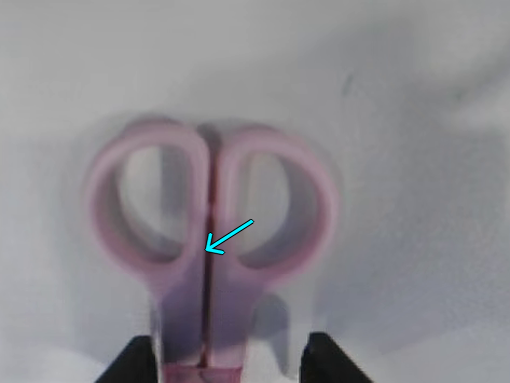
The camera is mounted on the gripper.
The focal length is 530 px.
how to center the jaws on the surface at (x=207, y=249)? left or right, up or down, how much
0.4 cm to the left and 2.3 cm up

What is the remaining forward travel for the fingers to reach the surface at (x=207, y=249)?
Approx. 0.6 cm

